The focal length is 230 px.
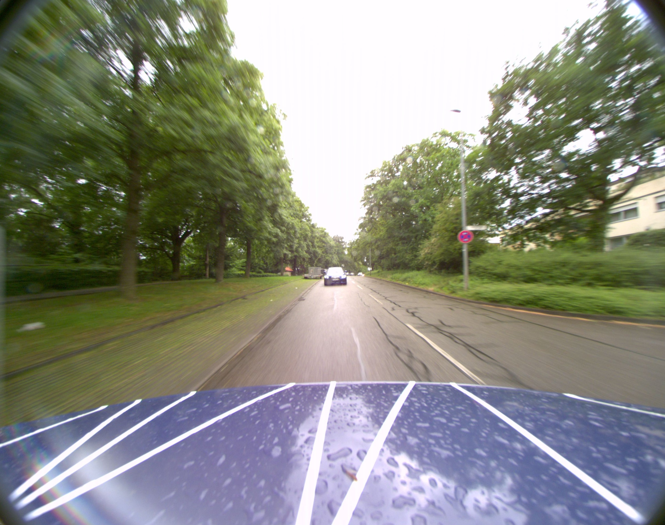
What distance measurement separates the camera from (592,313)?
22.2ft

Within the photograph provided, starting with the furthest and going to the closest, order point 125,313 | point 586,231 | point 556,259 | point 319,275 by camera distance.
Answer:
point 319,275 > point 586,231 > point 556,259 > point 125,313

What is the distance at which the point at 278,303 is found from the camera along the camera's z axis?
10.3 metres

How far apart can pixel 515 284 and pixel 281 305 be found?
9813mm

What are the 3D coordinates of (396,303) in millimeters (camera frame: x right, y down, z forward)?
(2558, 1586, 9551)

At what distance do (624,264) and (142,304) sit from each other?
15.9 m

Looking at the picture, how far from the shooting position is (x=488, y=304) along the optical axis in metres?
8.92

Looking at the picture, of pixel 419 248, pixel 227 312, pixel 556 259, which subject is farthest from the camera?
pixel 419 248

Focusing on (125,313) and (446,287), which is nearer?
(125,313)

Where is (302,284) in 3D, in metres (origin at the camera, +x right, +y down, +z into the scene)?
(-2.84, 1.72, 21.07)

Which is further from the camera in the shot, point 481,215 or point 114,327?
point 481,215

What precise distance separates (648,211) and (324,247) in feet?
197

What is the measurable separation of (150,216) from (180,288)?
401cm

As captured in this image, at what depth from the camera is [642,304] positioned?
675cm

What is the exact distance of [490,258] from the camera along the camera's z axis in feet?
37.9

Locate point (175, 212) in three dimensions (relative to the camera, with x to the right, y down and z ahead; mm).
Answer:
(-8674, -2898, 12774)

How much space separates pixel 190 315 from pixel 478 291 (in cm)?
1104

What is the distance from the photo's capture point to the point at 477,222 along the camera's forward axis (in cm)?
1375

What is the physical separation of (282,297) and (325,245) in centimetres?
6107

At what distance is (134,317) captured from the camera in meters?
6.29

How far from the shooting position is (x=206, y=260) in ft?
107

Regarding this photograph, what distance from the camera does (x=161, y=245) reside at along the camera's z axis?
25.0 metres

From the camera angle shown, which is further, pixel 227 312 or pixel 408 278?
pixel 408 278
